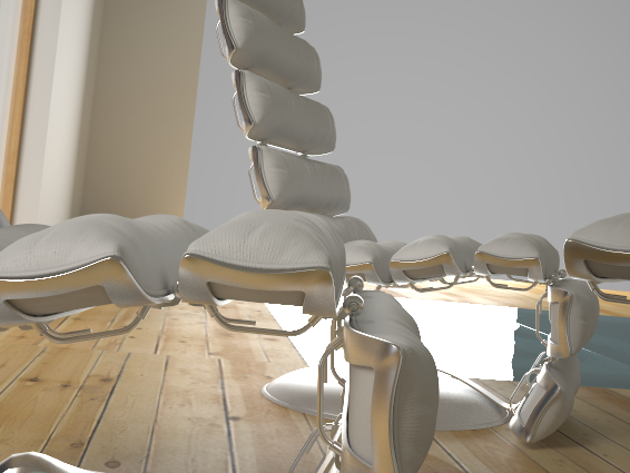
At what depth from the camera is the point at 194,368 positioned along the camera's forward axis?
2369 mm

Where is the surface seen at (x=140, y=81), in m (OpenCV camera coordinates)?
(-1.29, -1.16, 7.42)

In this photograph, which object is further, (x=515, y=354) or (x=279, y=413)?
(x=515, y=354)

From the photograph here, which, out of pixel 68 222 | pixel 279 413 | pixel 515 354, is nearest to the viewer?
pixel 68 222

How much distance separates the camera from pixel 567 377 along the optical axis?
195 centimetres

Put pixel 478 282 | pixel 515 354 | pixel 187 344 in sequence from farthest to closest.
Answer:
pixel 478 282, pixel 515 354, pixel 187 344

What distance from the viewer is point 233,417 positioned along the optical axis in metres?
1.87

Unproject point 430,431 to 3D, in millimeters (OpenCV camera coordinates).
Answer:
(96, 161, 823)

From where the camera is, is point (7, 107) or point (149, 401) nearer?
point (149, 401)

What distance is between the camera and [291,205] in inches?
82.1

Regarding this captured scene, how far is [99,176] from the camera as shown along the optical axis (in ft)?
24.3

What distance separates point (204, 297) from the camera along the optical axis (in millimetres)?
839

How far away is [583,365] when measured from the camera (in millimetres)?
3077

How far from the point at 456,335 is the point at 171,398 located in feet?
5.82

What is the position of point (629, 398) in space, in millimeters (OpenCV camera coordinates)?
(809, 419, 2510)

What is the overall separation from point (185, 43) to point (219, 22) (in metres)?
5.47

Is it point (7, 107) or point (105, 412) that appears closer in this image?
point (105, 412)

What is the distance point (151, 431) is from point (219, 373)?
2.06 feet

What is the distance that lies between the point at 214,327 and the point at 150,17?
475 centimetres

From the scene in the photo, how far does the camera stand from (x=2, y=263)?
0.82m

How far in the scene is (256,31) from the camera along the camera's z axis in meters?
2.04

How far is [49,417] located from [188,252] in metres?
1.05

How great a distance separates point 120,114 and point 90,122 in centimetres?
23
